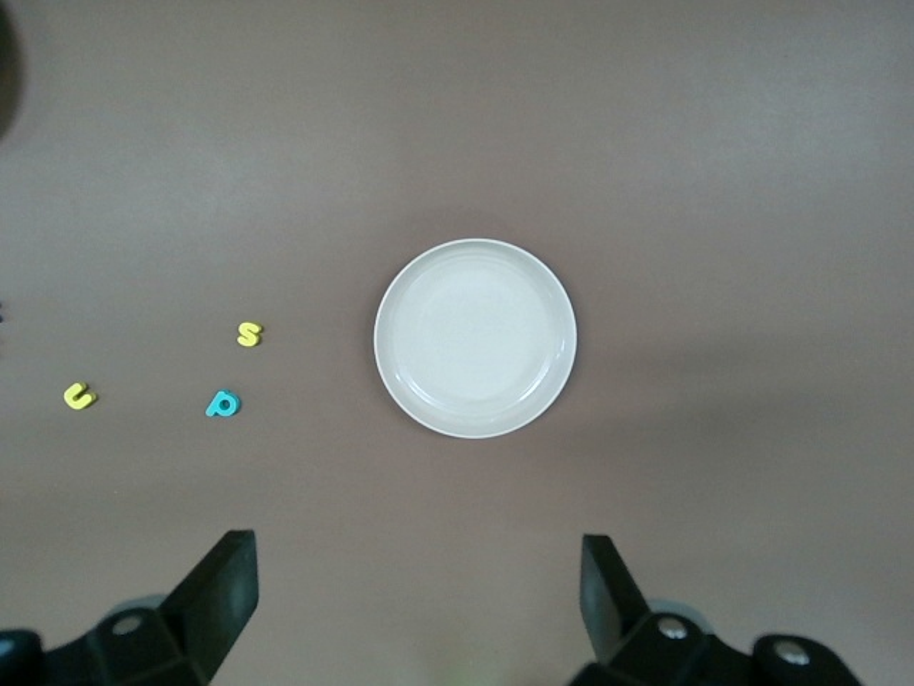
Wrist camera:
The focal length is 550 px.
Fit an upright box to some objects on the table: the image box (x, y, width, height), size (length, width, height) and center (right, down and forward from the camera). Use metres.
- white plate: [374, 239, 203, 200], [0.194, 0.193, 0.016], [0.018, -0.003, 0.556] m

